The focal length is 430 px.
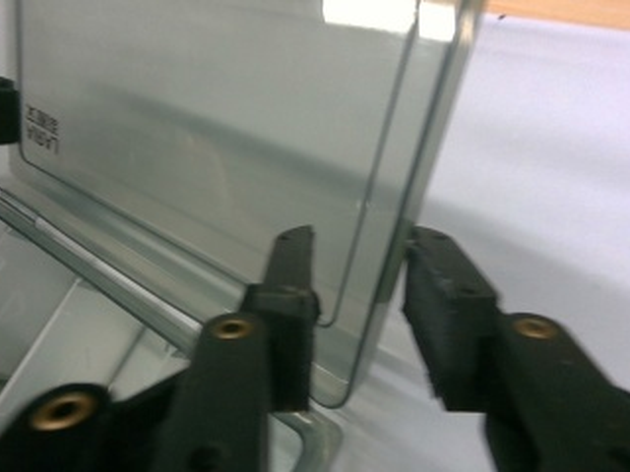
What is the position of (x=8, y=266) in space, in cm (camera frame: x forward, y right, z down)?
(17.2, -12.2, 1.2)

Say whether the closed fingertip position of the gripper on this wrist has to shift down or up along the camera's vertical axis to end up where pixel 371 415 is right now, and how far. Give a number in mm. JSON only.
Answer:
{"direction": "down", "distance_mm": 52}

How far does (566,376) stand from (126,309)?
0.120m

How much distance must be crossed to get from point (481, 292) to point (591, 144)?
110 millimetres

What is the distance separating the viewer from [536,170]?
0.151m

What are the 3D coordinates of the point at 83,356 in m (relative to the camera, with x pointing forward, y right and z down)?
(0.158, -0.085, 0.044)

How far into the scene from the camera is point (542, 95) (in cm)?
16.1

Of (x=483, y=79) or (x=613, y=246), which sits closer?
(x=613, y=246)

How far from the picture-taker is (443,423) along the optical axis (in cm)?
13.1

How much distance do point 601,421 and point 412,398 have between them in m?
0.092

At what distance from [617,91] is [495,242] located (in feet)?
0.240

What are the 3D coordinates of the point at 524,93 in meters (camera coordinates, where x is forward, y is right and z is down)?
(0.164, 0.082, -0.056)

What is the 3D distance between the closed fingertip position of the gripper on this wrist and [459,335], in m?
0.044

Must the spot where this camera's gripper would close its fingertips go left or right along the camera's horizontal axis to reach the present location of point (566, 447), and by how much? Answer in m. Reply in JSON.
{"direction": "right", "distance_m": 0.016}

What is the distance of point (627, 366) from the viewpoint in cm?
12.1

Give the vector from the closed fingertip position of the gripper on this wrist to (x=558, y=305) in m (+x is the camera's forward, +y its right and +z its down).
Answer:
(0.020, 0.065, 0.016)

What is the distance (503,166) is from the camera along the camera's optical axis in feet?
0.511

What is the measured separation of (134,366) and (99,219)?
63mm

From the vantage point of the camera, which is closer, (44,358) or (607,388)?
(607,388)

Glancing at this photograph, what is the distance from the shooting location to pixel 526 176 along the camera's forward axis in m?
0.151

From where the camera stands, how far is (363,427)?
137 mm

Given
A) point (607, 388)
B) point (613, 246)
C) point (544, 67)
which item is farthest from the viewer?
point (544, 67)

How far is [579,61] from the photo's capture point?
0.529ft

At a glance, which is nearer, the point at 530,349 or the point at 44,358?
the point at 530,349

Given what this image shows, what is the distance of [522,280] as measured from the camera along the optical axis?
0.139 meters

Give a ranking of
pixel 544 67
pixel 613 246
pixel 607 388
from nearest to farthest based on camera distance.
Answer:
pixel 607 388 < pixel 613 246 < pixel 544 67
